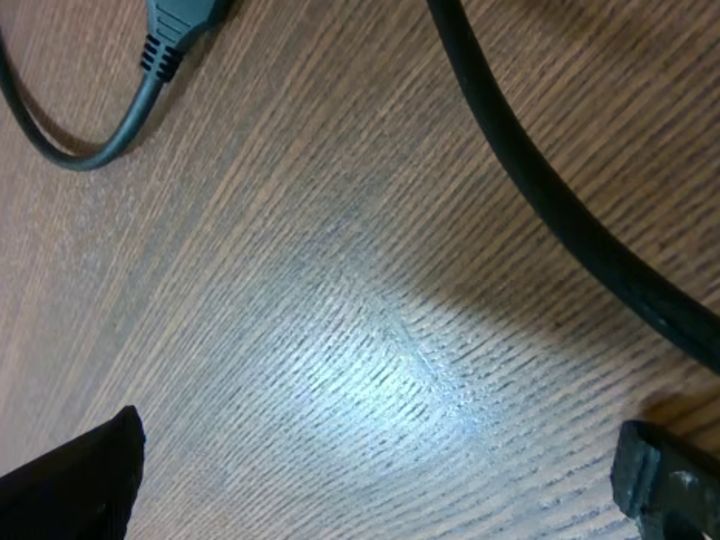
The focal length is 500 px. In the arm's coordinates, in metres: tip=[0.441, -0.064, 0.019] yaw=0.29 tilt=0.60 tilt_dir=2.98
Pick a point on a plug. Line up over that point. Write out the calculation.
Plug: pixel (180, 6)
Where the gripper would land: (451, 387)
Offset right in the image ≈ -0.074 m
Offset up in the image ≈ 0.093 m
Image right, in the arm's axes = (cos(yaw), sin(yaw)) = (cos(0.29), sin(0.29)) = (0.958, 0.286)
Image up, in the arm's axes = (-sin(yaw), cos(yaw)) = (-0.286, 0.958)
Move = offset right · image right + offset up · image up = -0.074 · (0.958, 0.286) + 0.093 · (-0.286, 0.958) = (-0.097, 0.068) m
Target = tip + move = (0.441, -0.064) + (-0.097, 0.068) = (0.344, 0.004) m
Length of the move = √((-0.097)² + 0.068²) = 0.118 m
Lined up to begin with (within 0.02 m)? 0.118 ≥ 0.02, so no
